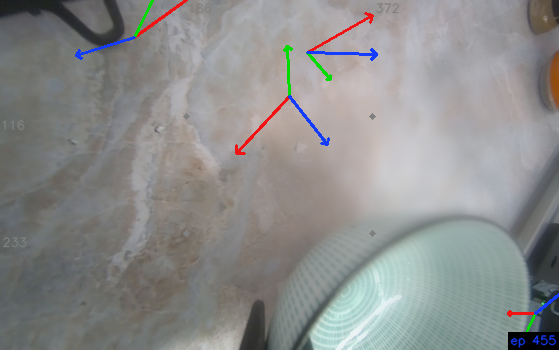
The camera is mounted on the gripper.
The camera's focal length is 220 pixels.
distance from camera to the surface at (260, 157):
5 inches
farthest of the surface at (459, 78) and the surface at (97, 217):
The surface at (459, 78)
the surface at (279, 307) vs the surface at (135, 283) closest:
The surface at (279, 307)
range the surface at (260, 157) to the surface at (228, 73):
2 inches
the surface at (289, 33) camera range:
5 inches
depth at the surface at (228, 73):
5 inches
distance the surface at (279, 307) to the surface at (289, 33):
5 inches
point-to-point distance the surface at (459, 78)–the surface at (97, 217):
11 inches
